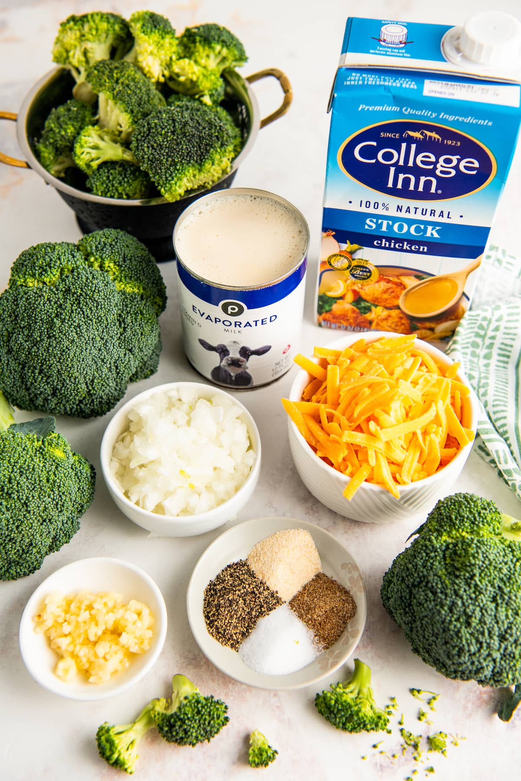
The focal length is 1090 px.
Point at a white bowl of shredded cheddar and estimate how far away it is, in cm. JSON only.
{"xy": [380, 425], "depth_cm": 58.7}
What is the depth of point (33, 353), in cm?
63.5
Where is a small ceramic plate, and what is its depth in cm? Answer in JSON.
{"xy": [240, 550], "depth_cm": 62.5}
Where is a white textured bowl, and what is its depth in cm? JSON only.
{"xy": [368, 492], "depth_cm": 58.8}
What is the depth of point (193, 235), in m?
0.663
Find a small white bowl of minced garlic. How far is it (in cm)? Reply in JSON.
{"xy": [93, 628], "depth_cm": 57.3}
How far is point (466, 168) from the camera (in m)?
0.614
